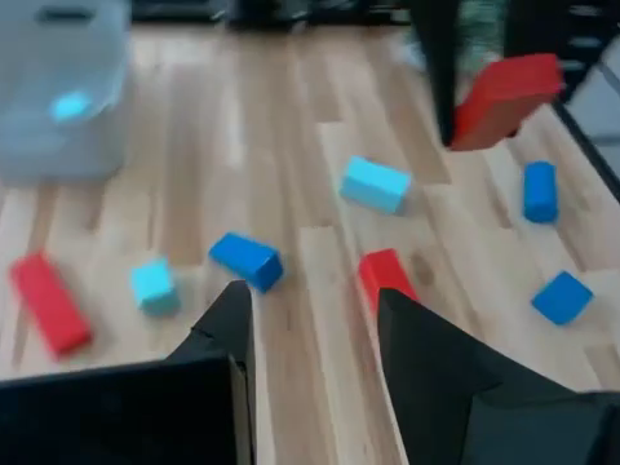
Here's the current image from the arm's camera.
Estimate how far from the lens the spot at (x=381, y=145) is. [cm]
47.9 centimeters
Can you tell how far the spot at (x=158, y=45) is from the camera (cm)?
54.7 centimeters
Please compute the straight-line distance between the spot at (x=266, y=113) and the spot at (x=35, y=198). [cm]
25.5 centimeters
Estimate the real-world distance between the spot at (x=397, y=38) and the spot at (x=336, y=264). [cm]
40.1 centimeters
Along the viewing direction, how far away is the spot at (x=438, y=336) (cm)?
7.7 centimeters
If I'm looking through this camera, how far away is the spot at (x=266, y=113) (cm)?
49.3 centimeters
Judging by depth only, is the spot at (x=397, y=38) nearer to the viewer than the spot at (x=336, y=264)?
no
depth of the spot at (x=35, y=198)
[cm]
39.3 centimeters
